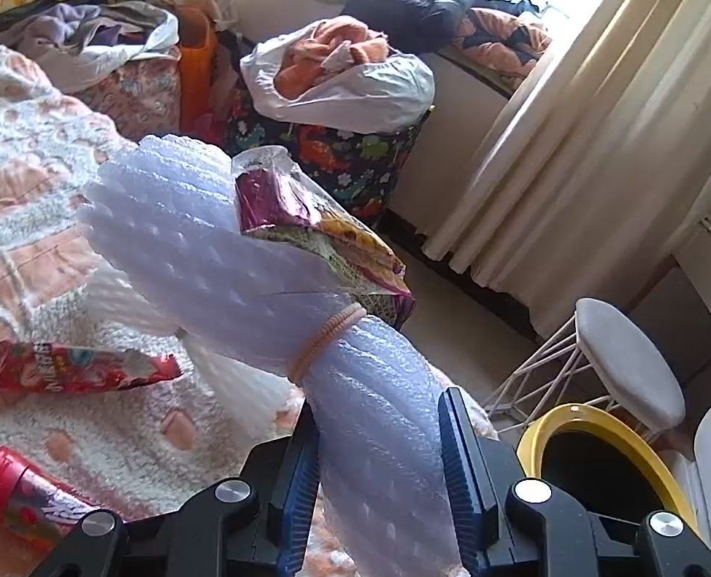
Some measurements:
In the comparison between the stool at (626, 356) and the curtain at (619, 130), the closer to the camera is the stool.
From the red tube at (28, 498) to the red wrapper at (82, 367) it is 3.2 inches.
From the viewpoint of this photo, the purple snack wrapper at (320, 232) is 4.5 inches away.
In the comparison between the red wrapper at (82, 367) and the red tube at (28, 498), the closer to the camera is the red tube.
